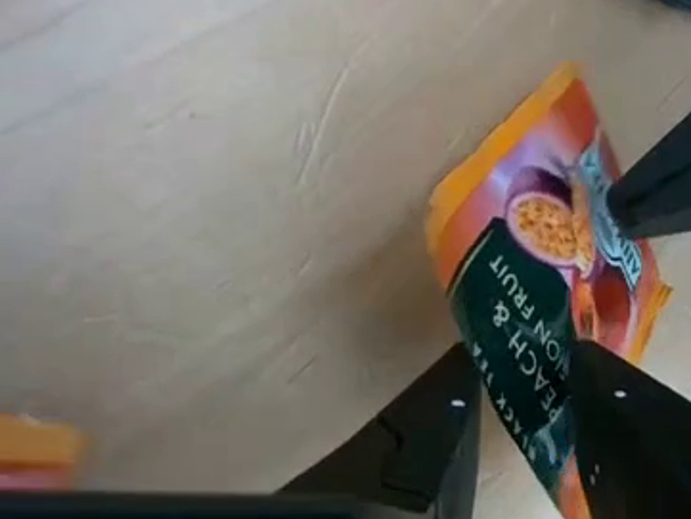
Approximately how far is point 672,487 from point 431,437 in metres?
0.026

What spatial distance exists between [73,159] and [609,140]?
0.371 feet

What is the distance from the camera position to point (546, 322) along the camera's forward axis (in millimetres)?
99

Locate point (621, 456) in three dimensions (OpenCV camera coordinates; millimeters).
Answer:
(33, 24, 71)

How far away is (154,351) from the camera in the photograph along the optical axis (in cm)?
9.2

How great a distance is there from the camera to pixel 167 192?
9.6cm

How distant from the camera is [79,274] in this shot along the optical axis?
0.089 metres

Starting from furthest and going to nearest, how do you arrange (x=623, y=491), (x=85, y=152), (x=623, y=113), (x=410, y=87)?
(x=623, y=113) → (x=410, y=87) → (x=85, y=152) → (x=623, y=491)

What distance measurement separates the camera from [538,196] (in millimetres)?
113

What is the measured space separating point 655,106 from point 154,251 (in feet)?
0.434

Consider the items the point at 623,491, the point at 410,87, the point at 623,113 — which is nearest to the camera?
the point at 623,491

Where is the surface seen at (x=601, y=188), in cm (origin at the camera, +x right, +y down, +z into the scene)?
(5.5, -1.5, 12.6)

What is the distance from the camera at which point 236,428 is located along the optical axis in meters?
0.096

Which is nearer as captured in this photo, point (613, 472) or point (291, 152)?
point (613, 472)

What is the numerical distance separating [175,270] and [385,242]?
0.119 ft

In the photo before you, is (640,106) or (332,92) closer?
(332,92)

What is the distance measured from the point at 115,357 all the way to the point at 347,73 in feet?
0.197

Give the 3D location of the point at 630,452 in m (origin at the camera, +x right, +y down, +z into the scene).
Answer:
(0.033, 0.023, 0.068)

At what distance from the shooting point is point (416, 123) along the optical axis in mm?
118

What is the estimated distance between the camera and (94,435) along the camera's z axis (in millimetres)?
88

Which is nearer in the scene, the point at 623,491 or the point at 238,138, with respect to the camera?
the point at 623,491

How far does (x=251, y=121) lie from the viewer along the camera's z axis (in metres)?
0.103
